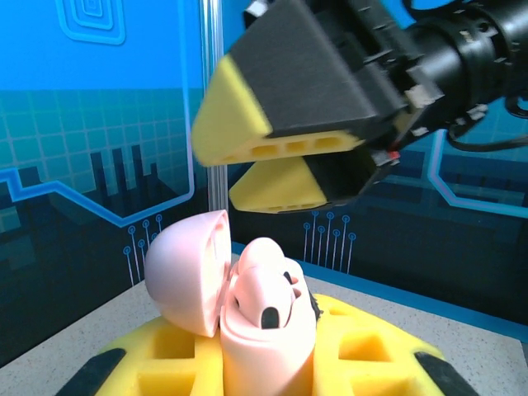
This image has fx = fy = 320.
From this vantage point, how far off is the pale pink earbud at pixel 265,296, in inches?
2.7 inches.

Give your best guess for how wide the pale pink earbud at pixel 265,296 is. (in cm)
Approximately 1.4 centimeters.

